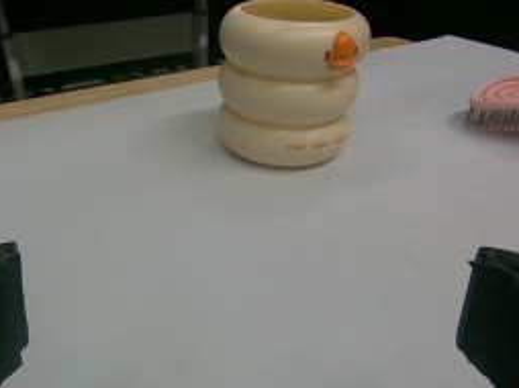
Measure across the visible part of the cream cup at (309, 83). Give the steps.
True span ≈ 9.6 cm
Edge pixels: (220, 82), (359, 85)
Span in the image = sqrt((359 - 220)^2 + (85 - 82)^2) = 139 px
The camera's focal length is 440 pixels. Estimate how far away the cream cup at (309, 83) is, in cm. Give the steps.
Distance from the camera = focal length * true span / span in the image = 440 * 9.6 / 139 = 30.4 cm
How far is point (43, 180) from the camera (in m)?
0.313
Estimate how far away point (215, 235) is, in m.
0.264
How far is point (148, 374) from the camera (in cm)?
18.8
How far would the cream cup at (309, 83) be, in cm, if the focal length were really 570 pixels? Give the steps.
Distance from the camera = focal length * true span / span in the image = 570 * 9.6 / 139 = 39.4 cm
